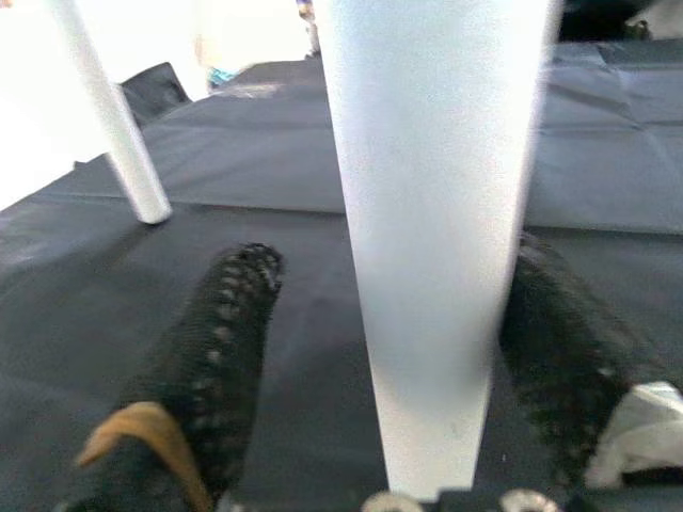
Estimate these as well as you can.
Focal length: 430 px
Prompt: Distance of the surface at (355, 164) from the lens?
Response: Around 7.0 centimeters

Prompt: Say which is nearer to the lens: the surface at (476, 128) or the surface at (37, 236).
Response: The surface at (476, 128)

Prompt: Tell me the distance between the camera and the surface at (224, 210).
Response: Around 36.7 centimeters

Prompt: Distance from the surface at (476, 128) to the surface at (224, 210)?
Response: Around 32.9 centimeters

